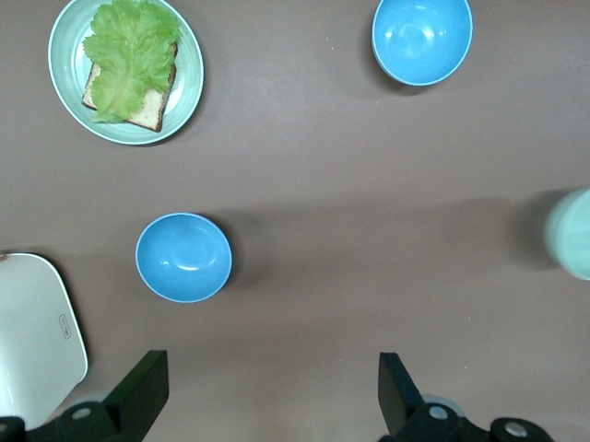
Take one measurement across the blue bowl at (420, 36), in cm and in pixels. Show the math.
Physical size ≈ 13.0 cm
Edge pixels: (372, 42), (470, 42)
Apparent size = 470 − 372 = 98 px
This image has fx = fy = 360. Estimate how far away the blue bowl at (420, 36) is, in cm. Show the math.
Distance = focal length × physical size / apparent size = 360 × 13.0 / 98 = 47.8 cm
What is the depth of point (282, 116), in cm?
51.8
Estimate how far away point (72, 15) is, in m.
0.460
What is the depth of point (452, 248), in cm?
58.3
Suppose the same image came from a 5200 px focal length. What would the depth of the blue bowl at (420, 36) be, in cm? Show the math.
Distance = focal length × physical size / apparent size = 5200 × 13.0 / 98 = 689.8 cm
